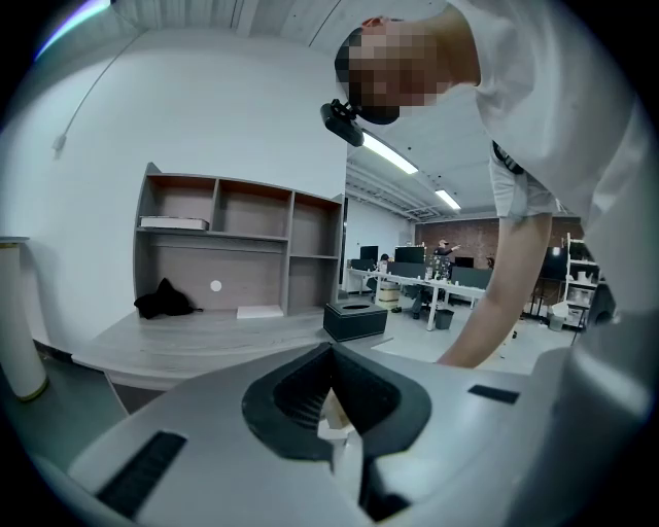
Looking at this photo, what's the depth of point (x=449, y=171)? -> Point (x=449, y=171) sits about 2.36 metres away.
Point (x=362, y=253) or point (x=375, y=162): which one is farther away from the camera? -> I'd go with point (x=362, y=253).
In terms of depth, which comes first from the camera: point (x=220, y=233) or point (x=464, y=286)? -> Point (x=220, y=233), it seems.
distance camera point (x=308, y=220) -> That's 0.80 metres.
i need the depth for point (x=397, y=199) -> Around 4.14 metres.
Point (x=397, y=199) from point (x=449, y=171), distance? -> About 1.82 metres apart.
